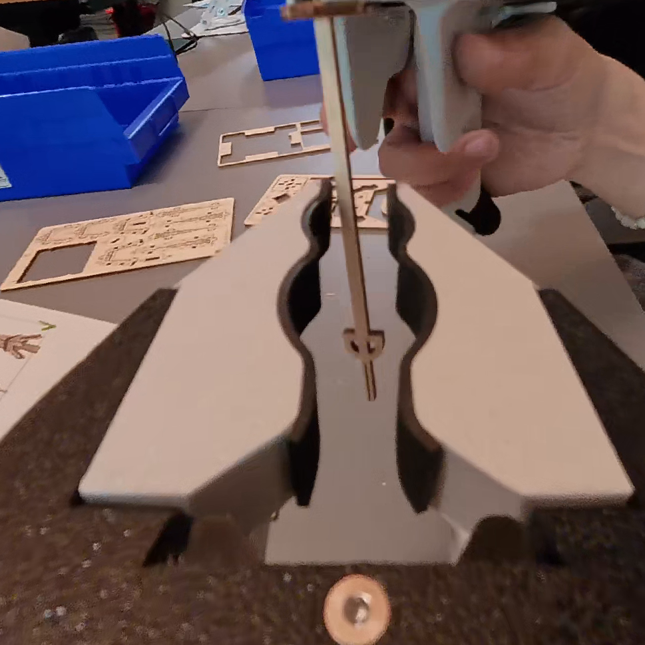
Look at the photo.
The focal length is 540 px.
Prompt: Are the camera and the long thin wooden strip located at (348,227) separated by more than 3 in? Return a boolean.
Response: true

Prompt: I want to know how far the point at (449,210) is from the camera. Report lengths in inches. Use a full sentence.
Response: From the viewpoint of this photo, the point at (449,210) is 8.9 in away.

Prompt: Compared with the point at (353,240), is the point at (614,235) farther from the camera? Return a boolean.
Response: true

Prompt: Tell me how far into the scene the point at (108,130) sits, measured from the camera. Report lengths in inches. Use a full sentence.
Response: The camera is separated from the point at (108,130) by 18.4 in.

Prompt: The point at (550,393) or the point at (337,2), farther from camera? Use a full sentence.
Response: When the point at (550,393) and the point at (337,2) are compared by camera distance, the farther is the point at (337,2).

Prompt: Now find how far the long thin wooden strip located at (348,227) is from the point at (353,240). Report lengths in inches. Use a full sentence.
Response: The estimated distance from the long thin wooden strip located at (348,227) to the point at (353,240) is 0.2 in.

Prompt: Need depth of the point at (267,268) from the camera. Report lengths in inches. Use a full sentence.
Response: The range from the camera to the point at (267,268) is 4.0 in.

